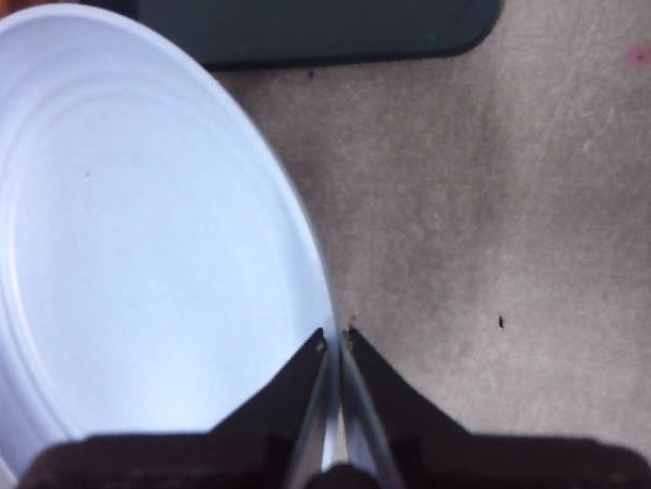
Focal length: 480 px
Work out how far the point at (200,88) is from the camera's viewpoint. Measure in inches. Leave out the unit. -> 5.7
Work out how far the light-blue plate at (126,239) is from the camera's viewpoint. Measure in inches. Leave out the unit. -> 7.2
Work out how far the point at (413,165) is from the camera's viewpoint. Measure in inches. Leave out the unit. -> 9.7
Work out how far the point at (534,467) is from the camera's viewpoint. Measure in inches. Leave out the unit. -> 2.1
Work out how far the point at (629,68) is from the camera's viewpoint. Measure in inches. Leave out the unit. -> 8.4
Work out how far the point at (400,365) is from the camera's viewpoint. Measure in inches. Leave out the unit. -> 9.5
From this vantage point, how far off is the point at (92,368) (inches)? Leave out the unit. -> 7.9
